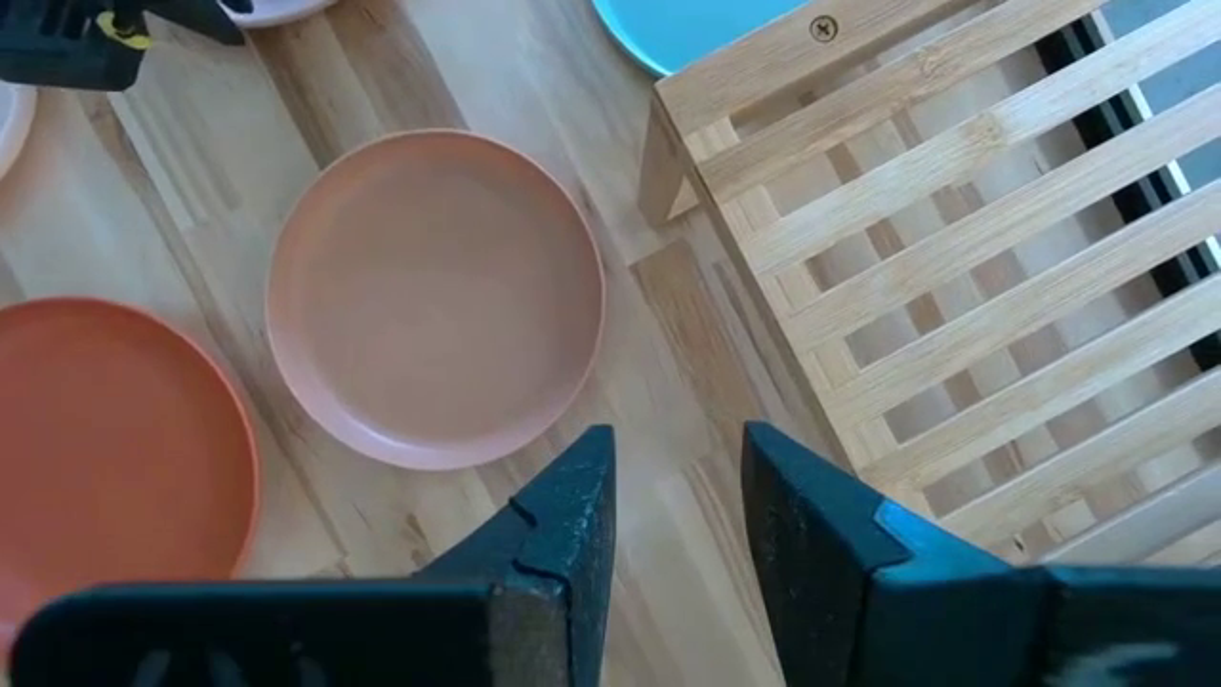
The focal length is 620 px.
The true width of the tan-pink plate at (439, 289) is 186 mm.
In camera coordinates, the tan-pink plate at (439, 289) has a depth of 357 mm.
